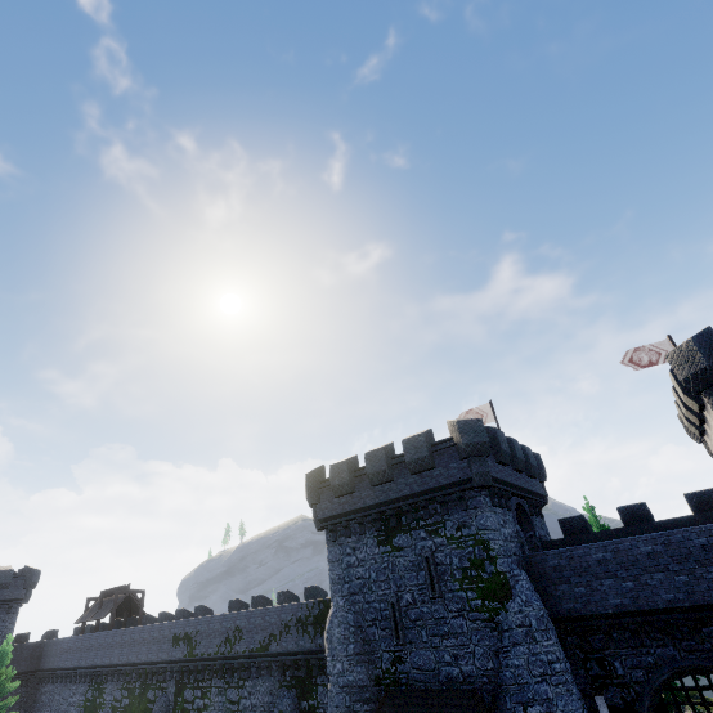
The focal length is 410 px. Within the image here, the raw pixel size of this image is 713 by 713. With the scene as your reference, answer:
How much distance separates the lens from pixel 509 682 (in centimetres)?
1639

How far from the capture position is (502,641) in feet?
56.1

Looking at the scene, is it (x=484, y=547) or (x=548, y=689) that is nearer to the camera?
(x=548, y=689)

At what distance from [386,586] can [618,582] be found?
1016 centimetres

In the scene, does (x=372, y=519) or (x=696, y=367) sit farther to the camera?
(x=372, y=519)

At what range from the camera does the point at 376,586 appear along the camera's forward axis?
21.2 metres

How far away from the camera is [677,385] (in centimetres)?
1819

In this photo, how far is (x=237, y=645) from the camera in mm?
28380

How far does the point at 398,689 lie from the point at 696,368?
18293mm

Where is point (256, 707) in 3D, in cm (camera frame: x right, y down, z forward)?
(-645, 2255, 2642)

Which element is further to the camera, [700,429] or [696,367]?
[700,429]

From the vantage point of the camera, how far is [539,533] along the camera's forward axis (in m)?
24.3

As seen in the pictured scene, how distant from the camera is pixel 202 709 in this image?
94.8 ft

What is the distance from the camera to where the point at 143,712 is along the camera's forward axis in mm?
32224

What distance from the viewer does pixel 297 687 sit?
25193 millimetres

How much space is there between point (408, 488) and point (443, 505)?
1.92 meters

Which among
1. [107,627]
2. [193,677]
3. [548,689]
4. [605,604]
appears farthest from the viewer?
[107,627]

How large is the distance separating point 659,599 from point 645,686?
10.9 feet

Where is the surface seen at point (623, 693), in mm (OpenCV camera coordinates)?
(10595, 13500, 17010)

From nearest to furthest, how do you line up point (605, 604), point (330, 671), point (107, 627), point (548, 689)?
point (548, 689)
point (605, 604)
point (330, 671)
point (107, 627)

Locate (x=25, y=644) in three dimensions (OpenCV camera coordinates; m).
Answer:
(-35.55, 31.01, 43.21)

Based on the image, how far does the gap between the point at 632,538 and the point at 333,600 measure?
14614mm

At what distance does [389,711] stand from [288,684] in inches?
413
